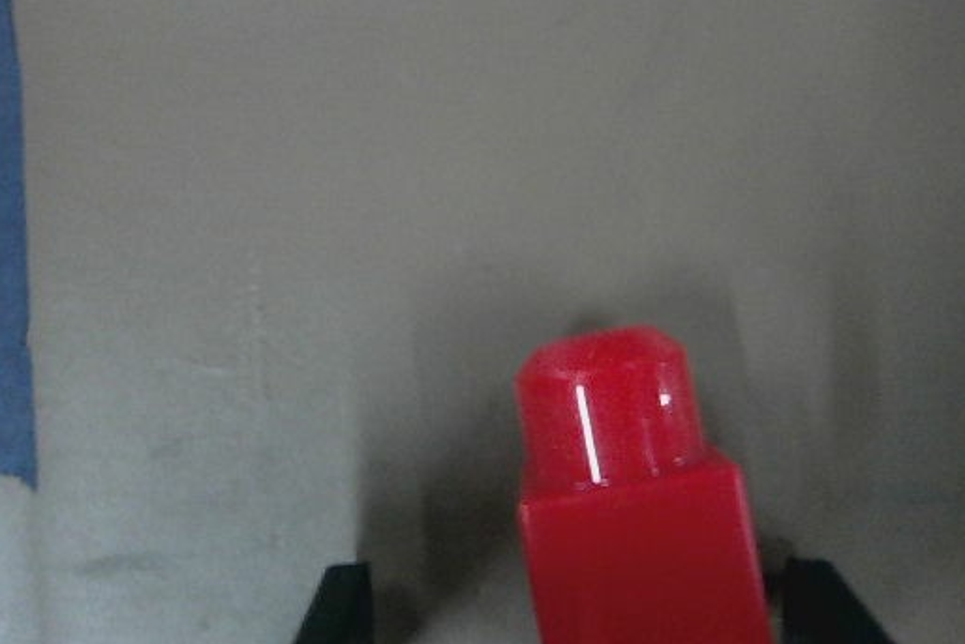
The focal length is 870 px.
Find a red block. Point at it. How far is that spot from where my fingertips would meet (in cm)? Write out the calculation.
Where the fingertips would meet: pixel (577, 604), depth ~ 16.0 cm
Red block: pixel (648, 586), depth ~ 12.0 cm
Ahead = object depth - fingertip depth = 12.0 - 16.0 = -4.0 cm
Right of the fingertips ~ 0.7 cm
Down from the fingertips ~ -1.7 cm
Total distance = sqrt(ahead**2 + right**2 + down**2) = sqrt((-4.0)**2 + 0.7**2 + (-1.7)**2) = 4.4 cm
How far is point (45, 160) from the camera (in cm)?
15.0
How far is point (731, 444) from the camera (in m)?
0.149
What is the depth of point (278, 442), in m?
0.151
